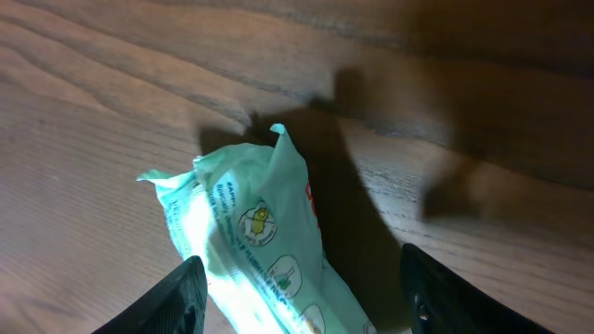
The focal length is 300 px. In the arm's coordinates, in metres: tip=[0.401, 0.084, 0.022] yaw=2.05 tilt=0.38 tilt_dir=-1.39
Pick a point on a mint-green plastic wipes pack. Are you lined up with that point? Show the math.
Mint-green plastic wipes pack: pixel (238, 204)
Going straight down, the gripper lands at: (293, 276)
Error right in the picture ≈ -0.018 m
Error up in the picture ≈ 0.023 m
Picture right, in the arm's axes = (cos(yaw), sin(yaw)) = (cos(2.05), sin(2.05)) = (-0.461, 0.887)
Picture up, in the arm's axes = (-sin(yaw), cos(yaw)) = (-0.887, -0.461)
Move = error right × picture right + error up × picture up = -0.018 × (-0.461, 0.887) + 0.023 × (-0.887, -0.461) = (-0.012, -0.027) m
Target = tip + move = (0.401, 0.084) + (-0.012, -0.027) = (0.389, 0.057) m
Length of the move = √((-0.012)² + (-0.027)²) = 0.030 m
Lined up (within 0.02 m)? 0.030 ≥ 0.02, so no
